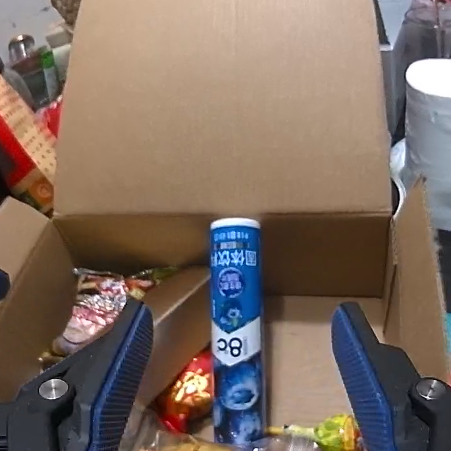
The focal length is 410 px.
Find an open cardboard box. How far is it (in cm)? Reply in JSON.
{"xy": [409, 279], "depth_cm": 16.6}
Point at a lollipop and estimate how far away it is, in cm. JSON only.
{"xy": [337, 437], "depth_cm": 18.4}
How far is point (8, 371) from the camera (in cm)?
21.7
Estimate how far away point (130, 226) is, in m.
0.260
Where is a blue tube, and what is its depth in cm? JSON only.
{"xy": [235, 318], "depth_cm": 20.1}
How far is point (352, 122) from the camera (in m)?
0.216
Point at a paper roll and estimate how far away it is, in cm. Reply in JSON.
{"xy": [449, 134], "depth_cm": 25.2}
